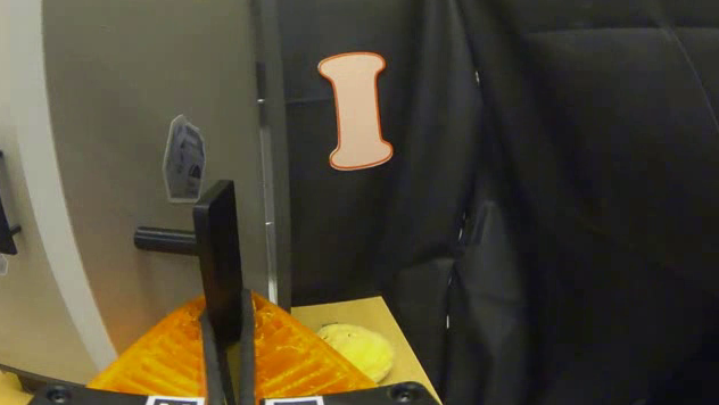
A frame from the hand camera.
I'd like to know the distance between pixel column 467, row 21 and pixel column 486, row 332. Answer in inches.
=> 37.2 inches
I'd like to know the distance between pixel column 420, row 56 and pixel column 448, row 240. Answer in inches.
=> 22.7 inches
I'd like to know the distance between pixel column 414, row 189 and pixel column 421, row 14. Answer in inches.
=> 21.2 inches
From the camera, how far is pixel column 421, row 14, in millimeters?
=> 865 millimeters
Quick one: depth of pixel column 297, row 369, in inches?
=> 3.9 inches
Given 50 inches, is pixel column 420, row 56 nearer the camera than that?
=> yes
